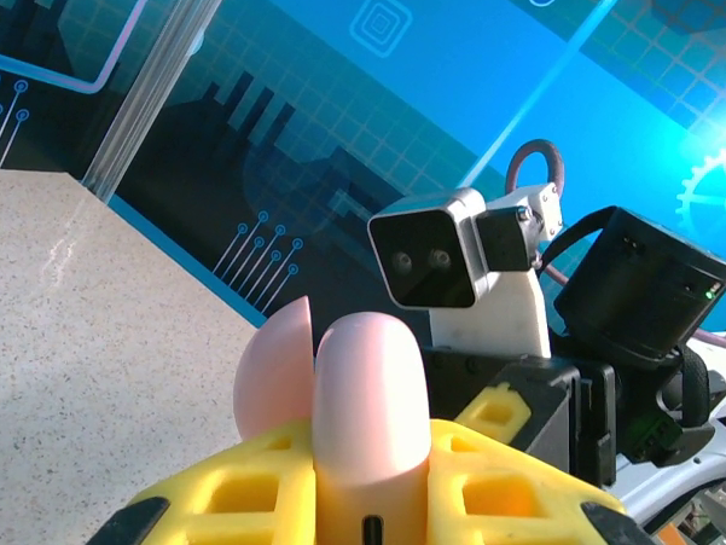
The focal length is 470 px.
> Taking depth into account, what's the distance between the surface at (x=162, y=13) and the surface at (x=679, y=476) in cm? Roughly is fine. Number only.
87
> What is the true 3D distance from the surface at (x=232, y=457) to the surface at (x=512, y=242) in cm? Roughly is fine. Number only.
12
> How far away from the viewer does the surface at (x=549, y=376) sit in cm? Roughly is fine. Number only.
15
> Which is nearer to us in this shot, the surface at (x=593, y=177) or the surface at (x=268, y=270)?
surface at (x=593, y=177)
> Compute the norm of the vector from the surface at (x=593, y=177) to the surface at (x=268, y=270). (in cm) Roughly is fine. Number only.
52
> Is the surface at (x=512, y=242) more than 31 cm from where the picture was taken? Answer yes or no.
no
